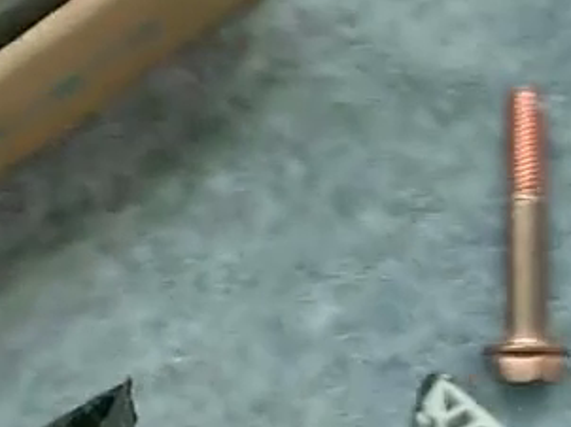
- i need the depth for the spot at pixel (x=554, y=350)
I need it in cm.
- 21.1 cm.
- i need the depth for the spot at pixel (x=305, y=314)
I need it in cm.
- 22.3 cm.
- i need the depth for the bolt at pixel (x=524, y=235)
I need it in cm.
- 22.0 cm.
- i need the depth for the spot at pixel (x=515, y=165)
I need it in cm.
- 22.5 cm.
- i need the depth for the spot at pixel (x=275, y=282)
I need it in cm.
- 22.5 cm.
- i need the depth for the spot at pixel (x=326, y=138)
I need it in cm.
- 23.3 cm.
